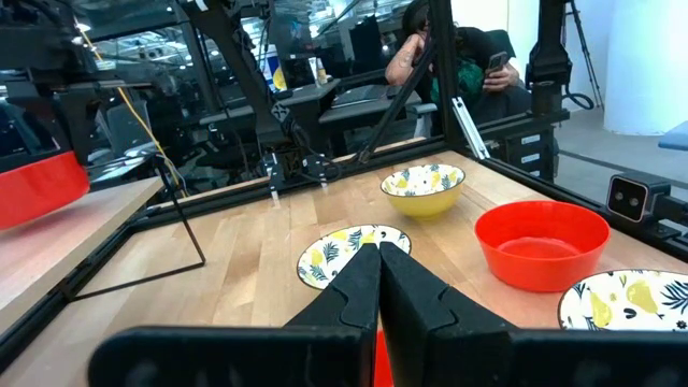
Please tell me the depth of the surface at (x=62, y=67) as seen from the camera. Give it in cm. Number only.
33.3
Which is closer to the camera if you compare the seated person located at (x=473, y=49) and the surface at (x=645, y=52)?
seated person located at (x=473, y=49)
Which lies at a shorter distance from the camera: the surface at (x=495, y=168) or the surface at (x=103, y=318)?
surface at (x=103, y=318)
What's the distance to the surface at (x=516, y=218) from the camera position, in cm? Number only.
40.0
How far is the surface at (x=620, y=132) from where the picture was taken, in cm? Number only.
298.2
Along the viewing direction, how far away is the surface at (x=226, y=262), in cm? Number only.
52.2
